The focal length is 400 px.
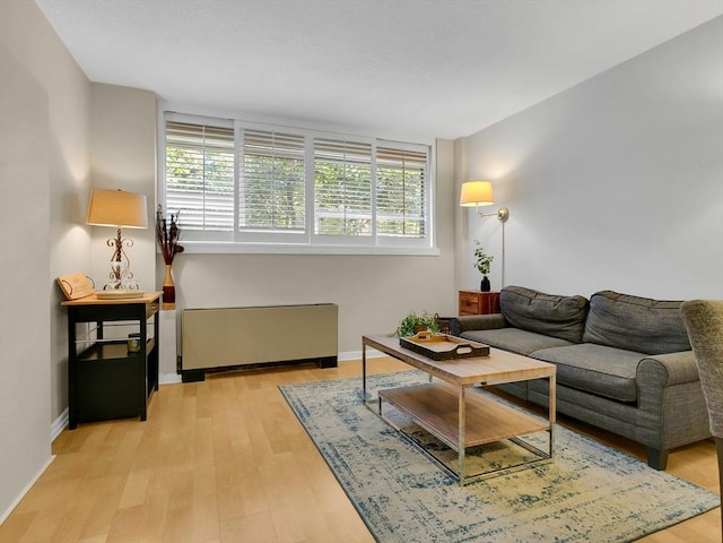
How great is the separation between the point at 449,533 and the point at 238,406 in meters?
1.96

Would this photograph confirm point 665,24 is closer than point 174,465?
No

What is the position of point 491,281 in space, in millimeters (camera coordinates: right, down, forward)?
(1474, 108, 4547)

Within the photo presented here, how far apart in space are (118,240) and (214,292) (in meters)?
1.04

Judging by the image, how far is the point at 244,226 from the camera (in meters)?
4.13

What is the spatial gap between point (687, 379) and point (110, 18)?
154 inches

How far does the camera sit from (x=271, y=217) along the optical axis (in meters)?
4.24

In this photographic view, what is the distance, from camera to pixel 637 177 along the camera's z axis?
304 cm

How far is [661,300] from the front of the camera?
2844mm

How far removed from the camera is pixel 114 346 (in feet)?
10.2

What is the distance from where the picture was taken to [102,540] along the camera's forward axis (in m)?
1.57

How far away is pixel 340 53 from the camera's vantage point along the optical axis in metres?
2.94

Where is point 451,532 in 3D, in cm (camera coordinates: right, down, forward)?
(36, 104, 162)

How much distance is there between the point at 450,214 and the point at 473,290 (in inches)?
40.1

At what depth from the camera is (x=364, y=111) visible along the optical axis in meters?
4.10

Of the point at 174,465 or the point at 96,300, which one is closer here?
the point at 174,465

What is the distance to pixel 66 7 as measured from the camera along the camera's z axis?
2.38 meters

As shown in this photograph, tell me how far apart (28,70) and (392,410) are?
3.06 m

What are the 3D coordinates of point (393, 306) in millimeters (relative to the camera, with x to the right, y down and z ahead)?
(381, 408, 4762)

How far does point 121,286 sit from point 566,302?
362 cm

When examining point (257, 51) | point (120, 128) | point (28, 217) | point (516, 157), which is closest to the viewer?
point (28, 217)

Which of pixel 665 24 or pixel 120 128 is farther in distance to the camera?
pixel 120 128

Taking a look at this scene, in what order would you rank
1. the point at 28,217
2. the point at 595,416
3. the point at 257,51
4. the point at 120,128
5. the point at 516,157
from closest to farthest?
the point at 28,217, the point at 595,416, the point at 257,51, the point at 120,128, the point at 516,157
